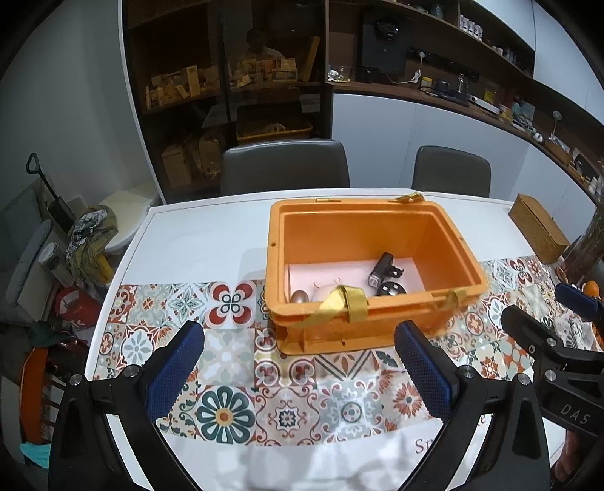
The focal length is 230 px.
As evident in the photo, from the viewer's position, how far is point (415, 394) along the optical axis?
0.922 ft

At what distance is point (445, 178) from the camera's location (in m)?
0.64

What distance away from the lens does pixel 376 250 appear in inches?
16.71

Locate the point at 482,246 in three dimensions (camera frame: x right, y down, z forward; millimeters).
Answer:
(497, -28, 487)

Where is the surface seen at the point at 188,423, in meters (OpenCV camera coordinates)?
(-0.167, 0.251, 0.254)

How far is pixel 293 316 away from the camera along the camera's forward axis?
0.792 ft

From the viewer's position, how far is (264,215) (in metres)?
0.57

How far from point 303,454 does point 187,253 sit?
1.510ft

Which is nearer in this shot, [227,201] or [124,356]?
[124,356]

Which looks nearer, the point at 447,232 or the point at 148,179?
the point at 447,232

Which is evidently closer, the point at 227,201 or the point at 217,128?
the point at 227,201

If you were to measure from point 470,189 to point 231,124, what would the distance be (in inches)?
39.86

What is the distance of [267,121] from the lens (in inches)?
42.63

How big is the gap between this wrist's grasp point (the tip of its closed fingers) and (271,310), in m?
0.10

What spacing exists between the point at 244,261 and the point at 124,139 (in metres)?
1.36

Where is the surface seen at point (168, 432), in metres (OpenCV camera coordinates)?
(-0.201, 0.271, 0.238)

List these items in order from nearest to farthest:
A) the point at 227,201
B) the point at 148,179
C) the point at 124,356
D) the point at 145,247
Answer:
1. the point at 124,356
2. the point at 145,247
3. the point at 227,201
4. the point at 148,179

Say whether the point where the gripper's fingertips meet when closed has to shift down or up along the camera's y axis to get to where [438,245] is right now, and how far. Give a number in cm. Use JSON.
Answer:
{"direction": "up", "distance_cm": 5.4}

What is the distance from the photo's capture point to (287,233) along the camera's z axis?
38.2 cm

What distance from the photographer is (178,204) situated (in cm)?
61.8

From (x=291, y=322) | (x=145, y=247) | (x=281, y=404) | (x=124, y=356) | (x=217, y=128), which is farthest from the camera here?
(x=217, y=128)

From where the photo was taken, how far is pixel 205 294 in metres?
0.41

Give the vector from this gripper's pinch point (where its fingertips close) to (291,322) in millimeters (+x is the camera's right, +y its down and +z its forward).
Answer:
(-8, 35, 112)

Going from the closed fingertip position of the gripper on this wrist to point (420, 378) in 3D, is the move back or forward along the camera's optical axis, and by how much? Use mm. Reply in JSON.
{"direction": "back", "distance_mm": 52}

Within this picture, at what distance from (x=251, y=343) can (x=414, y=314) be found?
24.9 centimetres

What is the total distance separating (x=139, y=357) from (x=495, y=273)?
80.0 centimetres

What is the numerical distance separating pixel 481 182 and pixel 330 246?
28.13 inches
